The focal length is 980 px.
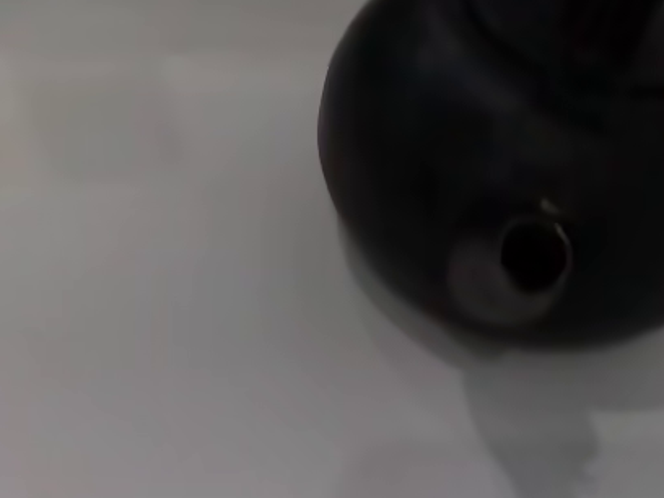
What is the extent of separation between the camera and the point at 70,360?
0.255m

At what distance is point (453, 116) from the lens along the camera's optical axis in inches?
9.26

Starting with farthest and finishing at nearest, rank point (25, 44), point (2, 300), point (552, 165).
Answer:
point (25, 44)
point (2, 300)
point (552, 165)

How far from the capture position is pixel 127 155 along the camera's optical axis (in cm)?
31.4

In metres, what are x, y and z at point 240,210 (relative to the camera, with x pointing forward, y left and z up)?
(0.303, 0.028, 0.012)

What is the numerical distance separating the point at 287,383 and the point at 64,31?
169 millimetres

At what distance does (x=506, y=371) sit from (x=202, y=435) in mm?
86

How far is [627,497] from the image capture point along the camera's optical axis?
25.0 cm

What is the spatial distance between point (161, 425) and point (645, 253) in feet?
0.409

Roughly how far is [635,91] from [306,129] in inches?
5.30

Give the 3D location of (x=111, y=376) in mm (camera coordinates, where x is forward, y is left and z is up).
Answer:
(253, 56, -33)

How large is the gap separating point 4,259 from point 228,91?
4.13 inches

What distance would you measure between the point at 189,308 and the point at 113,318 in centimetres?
2.1

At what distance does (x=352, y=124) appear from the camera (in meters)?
0.257

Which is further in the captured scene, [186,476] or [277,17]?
[277,17]

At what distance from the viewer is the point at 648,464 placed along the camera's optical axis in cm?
25.8

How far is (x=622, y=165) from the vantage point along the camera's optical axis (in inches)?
8.88

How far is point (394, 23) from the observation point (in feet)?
0.840

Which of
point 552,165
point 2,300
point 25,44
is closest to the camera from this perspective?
point 552,165

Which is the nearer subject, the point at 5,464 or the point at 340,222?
the point at 5,464

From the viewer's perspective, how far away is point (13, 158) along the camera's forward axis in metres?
0.305

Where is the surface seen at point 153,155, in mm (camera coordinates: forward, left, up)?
(315, 57, 30)

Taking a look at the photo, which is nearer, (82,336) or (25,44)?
(82,336)
